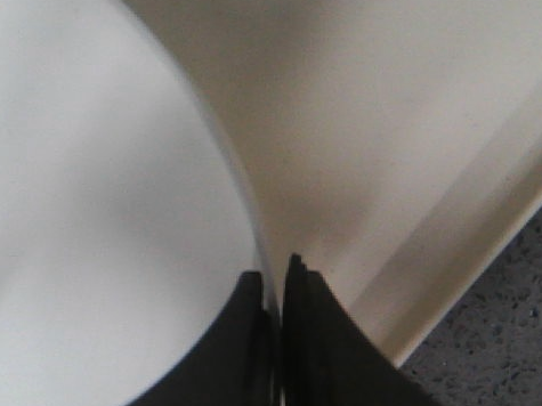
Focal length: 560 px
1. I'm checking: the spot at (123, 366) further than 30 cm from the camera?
no
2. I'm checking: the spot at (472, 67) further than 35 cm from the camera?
no
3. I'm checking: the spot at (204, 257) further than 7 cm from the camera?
yes
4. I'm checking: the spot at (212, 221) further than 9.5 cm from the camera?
yes
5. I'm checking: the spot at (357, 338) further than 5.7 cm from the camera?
yes
